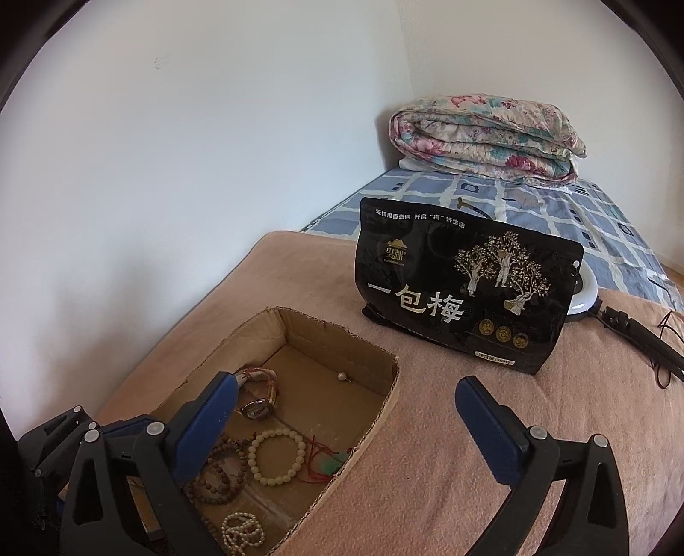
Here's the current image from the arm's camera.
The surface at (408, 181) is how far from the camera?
32.4 in
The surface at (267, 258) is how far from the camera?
19.2 in
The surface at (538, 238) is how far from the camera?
7.0 in
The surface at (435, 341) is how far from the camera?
11.5 in
